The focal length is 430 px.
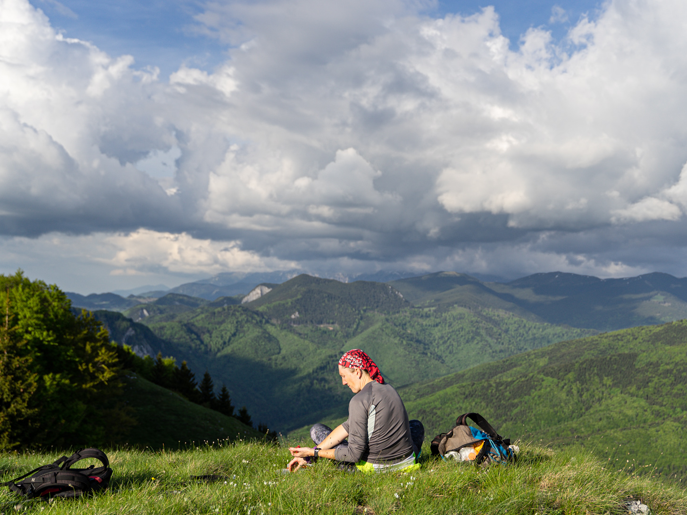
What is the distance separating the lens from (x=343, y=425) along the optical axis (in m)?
7.57

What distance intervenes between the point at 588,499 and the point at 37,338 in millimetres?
35824

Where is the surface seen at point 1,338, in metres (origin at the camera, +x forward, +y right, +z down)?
(24.46, -20.98, 5.04)

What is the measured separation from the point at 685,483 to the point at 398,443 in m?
8.13

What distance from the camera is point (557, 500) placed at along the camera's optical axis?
5.40 metres

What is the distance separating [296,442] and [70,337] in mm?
30329

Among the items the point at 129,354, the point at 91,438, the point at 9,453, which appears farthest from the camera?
the point at 129,354

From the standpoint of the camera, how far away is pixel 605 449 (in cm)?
974

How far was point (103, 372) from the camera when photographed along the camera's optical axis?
35.7 metres

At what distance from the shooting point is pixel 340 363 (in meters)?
7.08

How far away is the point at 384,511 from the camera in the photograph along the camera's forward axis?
4.83 meters

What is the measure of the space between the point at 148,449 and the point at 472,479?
10239 millimetres

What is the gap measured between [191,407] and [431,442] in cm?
5393

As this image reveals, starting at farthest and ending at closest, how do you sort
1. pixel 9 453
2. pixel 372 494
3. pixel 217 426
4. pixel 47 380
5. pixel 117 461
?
pixel 217 426, pixel 47 380, pixel 9 453, pixel 117 461, pixel 372 494

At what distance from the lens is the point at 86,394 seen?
3462 centimetres

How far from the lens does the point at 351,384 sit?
7481mm

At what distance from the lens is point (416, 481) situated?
5.76 metres

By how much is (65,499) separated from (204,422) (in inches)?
2034

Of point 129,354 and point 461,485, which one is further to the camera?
point 129,354

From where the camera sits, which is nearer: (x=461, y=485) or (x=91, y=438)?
(x=461, y=485)

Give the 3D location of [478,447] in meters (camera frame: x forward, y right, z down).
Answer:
(7.65, 2.39, 3.43)

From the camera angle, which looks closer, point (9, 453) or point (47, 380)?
point (9, 453)

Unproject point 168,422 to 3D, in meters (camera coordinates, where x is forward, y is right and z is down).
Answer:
(48.57, -21.05, 19.89)
